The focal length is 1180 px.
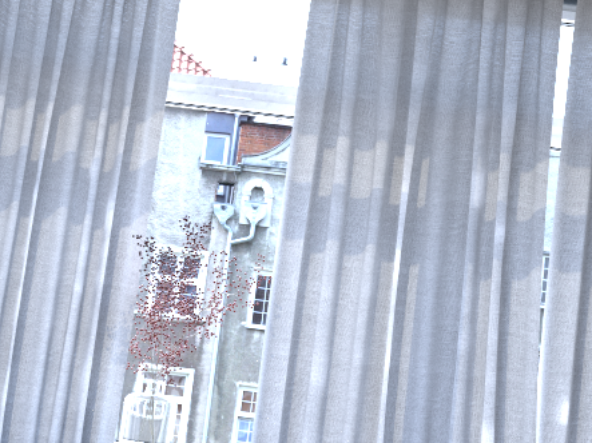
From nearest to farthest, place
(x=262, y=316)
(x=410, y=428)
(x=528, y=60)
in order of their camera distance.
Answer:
(x=410, y=428) < (x=528, y=60) < (x=262, y=316)

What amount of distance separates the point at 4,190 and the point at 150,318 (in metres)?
0.63

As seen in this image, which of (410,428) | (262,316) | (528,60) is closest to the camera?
(410,428)

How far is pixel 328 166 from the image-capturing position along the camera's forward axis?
3.87 meters

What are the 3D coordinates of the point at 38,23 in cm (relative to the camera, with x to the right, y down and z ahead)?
(-86, -66, 403)

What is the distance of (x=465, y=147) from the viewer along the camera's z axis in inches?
153

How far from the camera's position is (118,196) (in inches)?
152

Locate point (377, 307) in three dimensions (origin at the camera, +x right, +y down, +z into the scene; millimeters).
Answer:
(260, 275, 3766)

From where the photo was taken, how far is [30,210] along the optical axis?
152 inches

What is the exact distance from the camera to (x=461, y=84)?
13.0 ft

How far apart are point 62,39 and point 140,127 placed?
0.42m

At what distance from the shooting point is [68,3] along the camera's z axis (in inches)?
159

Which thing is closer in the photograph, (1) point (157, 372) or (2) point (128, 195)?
(2) point (128, 195)

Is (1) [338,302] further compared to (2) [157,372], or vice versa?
(2) [157,372]

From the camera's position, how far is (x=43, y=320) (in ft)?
12.5

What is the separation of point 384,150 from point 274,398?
2.94 ft

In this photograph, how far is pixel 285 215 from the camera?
3.88 m

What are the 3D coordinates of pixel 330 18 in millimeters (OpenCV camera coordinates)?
(117, -681, 4031)

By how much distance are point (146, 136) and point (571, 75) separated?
1430mm

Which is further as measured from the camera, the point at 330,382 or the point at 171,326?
the point at 171,326

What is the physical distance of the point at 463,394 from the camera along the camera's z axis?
146 inches

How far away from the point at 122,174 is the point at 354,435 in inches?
44.5

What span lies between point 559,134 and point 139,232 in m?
1.57
